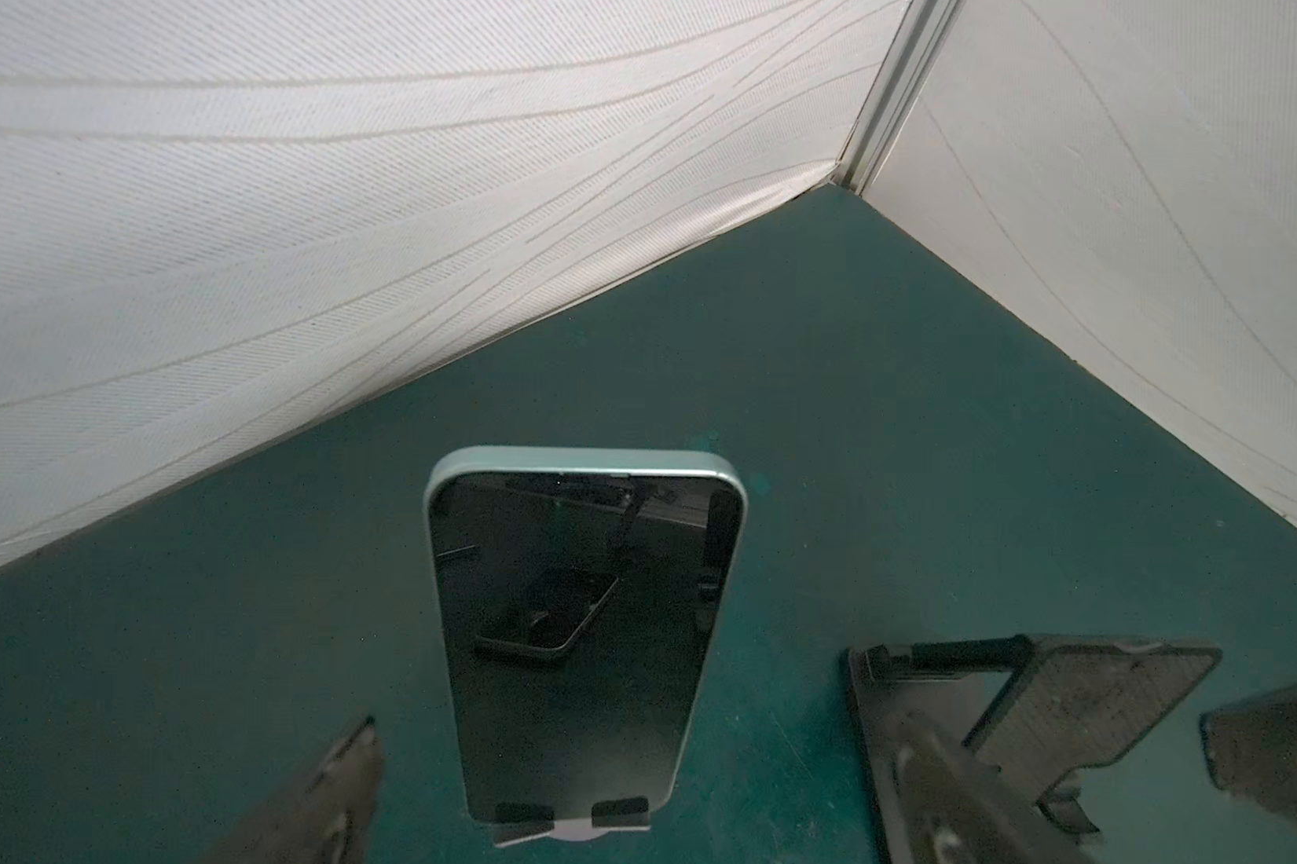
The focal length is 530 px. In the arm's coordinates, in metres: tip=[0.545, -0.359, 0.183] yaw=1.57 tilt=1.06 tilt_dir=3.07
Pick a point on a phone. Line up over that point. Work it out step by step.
Phone: at (585, 639)
Spot straight below the gripper: (593, 790)
Offset right in the image ≈ -0.008 m
Offset up in the image ≈ 0.028 m
Image right, in the arm's axes = (cos(yaw), sin(yaw)) = (cos(1.57), sin(1.57)) = (0.001, 1.000)
Image up, in the arm's axes = (-sin(yaw), cos(yaw)) = (-1.000, 0.001)
Move = offset right * image right + offset up * image up = -0.008 * (0.001, 1.000) + 0.028 * (-1.000, 0.001) = (-0.028, -0.008) m
Target = tip + move = (0.545, -0.359) + (-0.028, -0.008) = (0.517, -0.367) m
Length of the move = sqrt((-0.028)^2 + (-0.008)^2) = 0.029 m
Lined up to begin with (within 0.02 m)? 0.029 >= 0.02, so no
